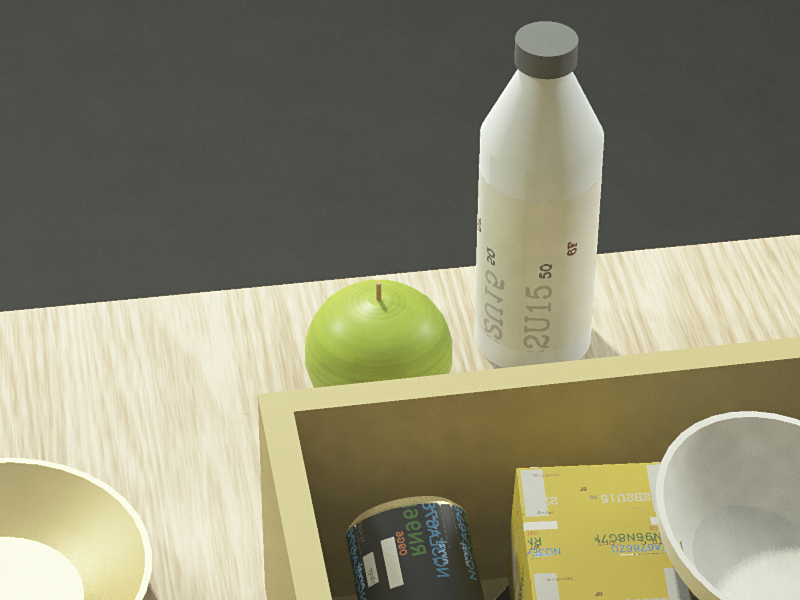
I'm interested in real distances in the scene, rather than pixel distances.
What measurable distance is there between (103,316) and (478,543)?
274mm

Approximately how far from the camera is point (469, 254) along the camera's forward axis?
7.963 ft

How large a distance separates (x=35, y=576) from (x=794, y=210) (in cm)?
137.3

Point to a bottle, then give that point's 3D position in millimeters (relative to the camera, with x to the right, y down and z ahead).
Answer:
(538, 208), at (67, -44, 1288)

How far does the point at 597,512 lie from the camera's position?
111.9 centimetres

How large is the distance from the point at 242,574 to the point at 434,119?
1386 mm

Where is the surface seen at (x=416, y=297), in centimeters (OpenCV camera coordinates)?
(0.8, -0.1, 130.2)

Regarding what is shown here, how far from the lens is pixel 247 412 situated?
1.33 m

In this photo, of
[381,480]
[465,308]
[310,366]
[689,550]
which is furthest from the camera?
[465,308]

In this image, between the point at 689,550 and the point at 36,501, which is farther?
the point at 36,501

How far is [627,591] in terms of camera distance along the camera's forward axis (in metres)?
1.09

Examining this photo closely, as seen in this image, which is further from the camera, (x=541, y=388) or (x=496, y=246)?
(x=496, y=246)

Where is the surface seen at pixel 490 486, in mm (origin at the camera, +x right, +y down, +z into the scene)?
(41, 84, 1200)

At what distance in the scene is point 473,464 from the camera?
1189 mm

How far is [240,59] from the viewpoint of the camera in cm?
267.0

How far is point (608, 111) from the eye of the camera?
2603 millimetres

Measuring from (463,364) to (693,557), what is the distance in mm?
274

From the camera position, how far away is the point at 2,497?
49.68 inches
